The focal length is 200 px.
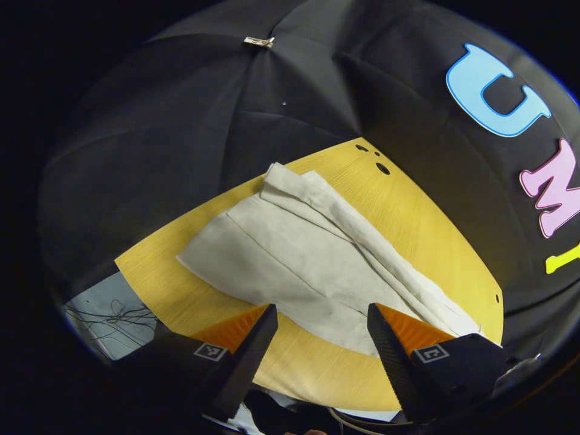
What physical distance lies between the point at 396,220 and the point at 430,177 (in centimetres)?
34.8

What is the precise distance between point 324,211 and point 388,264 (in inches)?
5.39

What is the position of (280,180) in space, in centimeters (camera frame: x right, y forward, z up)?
(-1.4, 26.3, 5.7)

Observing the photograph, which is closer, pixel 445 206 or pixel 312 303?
pixel 312 303

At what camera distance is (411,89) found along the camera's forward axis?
36.4cm

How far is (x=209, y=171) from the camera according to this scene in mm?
546

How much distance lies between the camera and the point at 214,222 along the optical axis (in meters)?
0.20

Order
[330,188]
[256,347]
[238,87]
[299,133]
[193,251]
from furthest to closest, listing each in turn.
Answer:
1. [299,133]
2. [238,87]
3. [330,188]
4. [193,251]
5. [256,347]

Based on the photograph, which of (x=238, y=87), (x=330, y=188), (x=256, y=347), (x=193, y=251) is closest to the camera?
(x=256, y=347)

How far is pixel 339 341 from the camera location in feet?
0.55

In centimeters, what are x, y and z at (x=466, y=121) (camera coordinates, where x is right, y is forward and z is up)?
(47.0, 30.1, 31.8)

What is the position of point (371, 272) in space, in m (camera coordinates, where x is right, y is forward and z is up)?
(0.114, 0.247, -0.089)

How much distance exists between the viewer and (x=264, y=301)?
175 mm

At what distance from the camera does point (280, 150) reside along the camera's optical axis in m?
0.66

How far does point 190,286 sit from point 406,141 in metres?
0.71

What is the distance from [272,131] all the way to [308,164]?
1.120 ft

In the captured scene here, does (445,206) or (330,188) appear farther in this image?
(445,206)

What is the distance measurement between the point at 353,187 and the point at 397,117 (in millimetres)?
383

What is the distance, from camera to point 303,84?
1.638 ft

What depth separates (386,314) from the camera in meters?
0.10

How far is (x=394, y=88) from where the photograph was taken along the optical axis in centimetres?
40.3

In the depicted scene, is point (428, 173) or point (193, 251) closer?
point (193, 251)

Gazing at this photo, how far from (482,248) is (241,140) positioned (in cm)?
103.9
